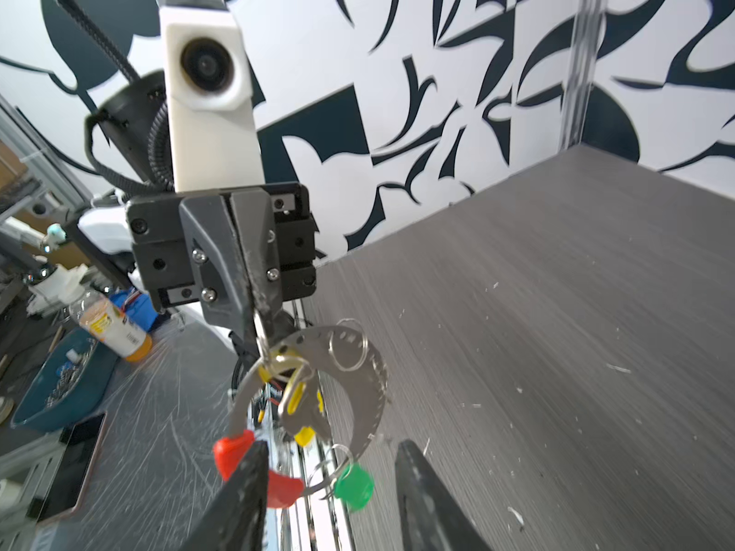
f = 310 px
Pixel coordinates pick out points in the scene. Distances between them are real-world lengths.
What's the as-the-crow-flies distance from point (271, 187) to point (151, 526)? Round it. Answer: 51 cm
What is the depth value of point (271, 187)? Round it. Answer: 19 cm
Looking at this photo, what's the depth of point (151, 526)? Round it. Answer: 40 cm
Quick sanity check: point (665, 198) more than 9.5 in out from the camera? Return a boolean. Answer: true
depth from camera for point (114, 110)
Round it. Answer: 18 cm
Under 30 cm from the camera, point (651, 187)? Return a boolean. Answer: false
